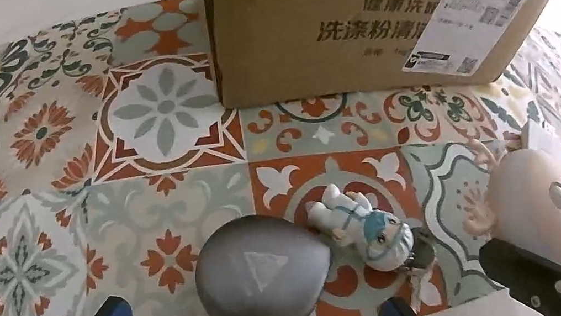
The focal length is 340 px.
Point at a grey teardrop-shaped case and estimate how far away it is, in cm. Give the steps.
Location: (263, 270)
Opposite edges: (201, 250), (315, 303)
Size in pixels = sqrt((315 - 201)^2 + (303 - 250)^2) = 126 px
True size: about 5.3 cm
Depth = focal length * true size / size in pixels = 340 * 5.3 / 126 = 14.3 cm
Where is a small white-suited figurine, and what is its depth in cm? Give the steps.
Location: (382, 241)
Opposite edges: (352, 246), (378, 209)
Size in pixels = sqrt((378 - 352)^2 + (246 - 209)^2) = 45 px
True size: about 2.1 cm
Depth = focal length * true size / size in pixels = 340 * 2.1 / 45 = 15.9 cm
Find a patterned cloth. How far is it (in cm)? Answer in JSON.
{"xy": [97, 163], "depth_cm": 19.0}
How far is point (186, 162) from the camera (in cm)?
19.0
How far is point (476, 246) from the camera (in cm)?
16.9
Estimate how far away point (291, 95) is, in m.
0.200
